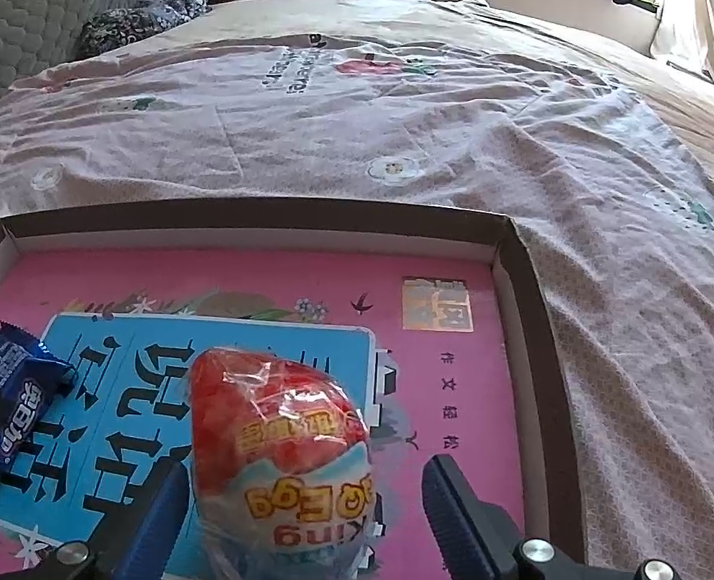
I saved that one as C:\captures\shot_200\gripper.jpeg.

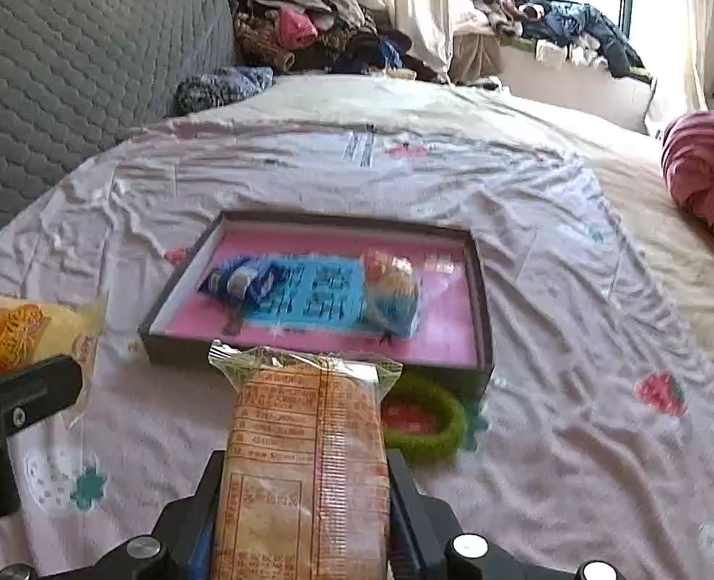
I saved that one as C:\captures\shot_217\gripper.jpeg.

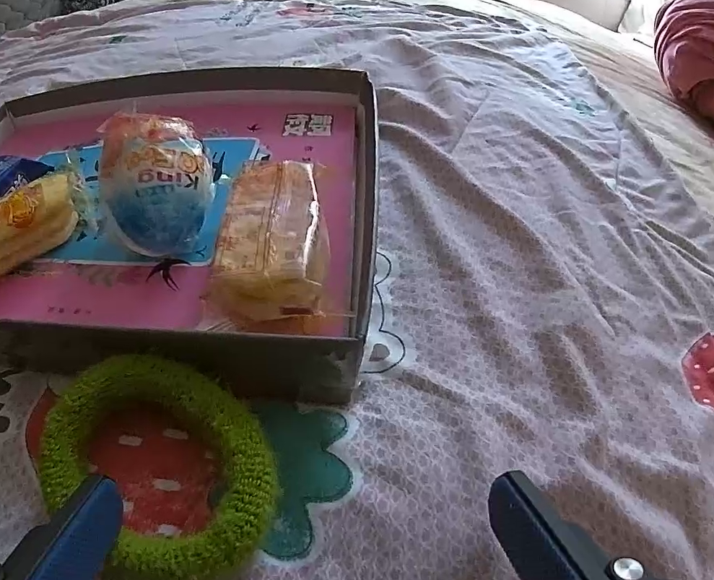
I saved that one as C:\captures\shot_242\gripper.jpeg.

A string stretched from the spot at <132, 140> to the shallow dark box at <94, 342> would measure 0.091 meters.
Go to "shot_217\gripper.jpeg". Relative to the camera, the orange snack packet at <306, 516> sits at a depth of 0.084 meters.
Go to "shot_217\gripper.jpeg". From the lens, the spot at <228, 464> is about 0.092 meters away.
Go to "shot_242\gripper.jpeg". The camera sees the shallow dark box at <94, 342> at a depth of 0.129 meters.
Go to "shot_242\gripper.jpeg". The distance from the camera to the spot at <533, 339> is 0.172 meters.
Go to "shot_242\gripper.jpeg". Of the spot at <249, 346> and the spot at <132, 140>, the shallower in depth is the spot at <249, 346>.
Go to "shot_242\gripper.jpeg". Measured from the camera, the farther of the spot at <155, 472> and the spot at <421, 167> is the spot at <421, 167>.
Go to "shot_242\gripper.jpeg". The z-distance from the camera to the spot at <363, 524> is 0.118 meters.
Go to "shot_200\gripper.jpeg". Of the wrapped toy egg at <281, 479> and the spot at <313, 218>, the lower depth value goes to the wrapped toy egg at <281, 479>.
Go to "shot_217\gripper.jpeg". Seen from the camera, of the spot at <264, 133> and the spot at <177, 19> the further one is the spot at <177, 19>.
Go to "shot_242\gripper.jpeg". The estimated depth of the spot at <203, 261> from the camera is 0.188 meters.
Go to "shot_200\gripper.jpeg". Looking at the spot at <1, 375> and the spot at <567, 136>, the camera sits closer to the spot at <1, 375>.
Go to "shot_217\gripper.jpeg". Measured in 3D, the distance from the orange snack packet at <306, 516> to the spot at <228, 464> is 0.022 meters.
